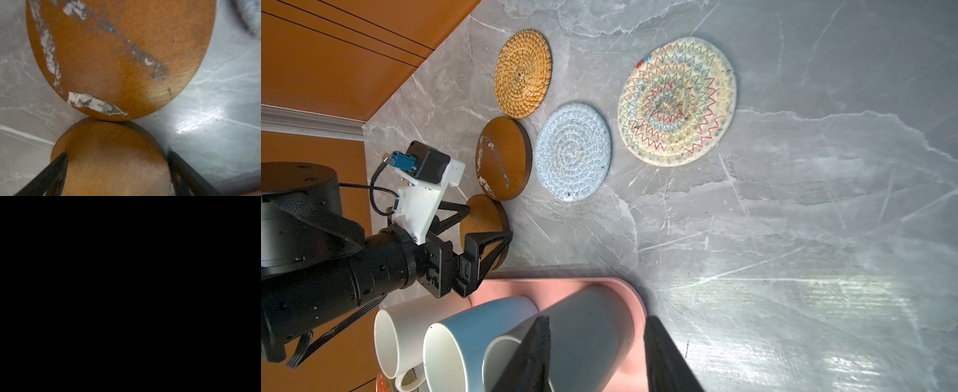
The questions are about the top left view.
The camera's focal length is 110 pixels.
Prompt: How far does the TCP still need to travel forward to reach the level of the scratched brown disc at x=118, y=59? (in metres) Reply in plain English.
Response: The along-axis distance from the fingertips to the scratched brown disc at x=118, y=59 works out to 0.009 metres.

